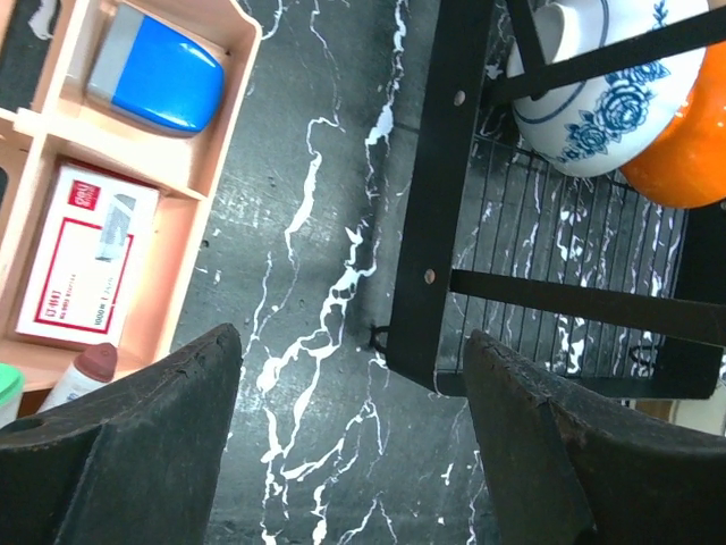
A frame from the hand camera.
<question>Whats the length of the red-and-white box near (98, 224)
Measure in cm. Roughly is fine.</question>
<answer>Looks like 7 cm.</answer>
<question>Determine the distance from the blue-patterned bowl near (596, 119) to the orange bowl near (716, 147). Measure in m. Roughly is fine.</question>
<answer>I get 0.09 m.</answer>
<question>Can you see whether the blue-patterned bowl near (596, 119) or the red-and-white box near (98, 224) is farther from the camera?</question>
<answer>The blue-patterned bowl is deeper.</answer>
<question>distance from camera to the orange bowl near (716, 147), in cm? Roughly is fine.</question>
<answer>28 cm or so.</answer>
